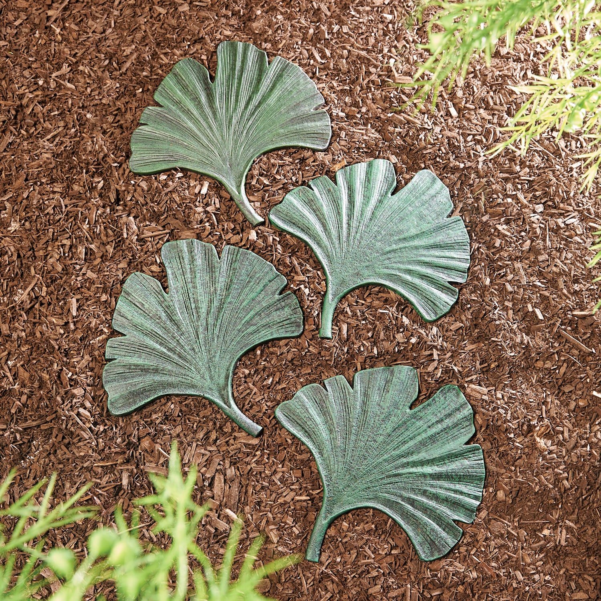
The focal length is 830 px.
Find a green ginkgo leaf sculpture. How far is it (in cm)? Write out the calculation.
Location: (390, 454)
Opposite edges: (297, 392), (473, 511)
Span in the image = √((473 − 297)² + (511 − 392)²) = 212 px
Actual span ≈ 28.5 cm
Distance = focal length × actual span ÷ span in the image = 830 × 28.5 ÷ 212 = 111.6 cm
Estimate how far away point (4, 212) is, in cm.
117.8
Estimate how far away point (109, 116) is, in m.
1.192
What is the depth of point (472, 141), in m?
1.180
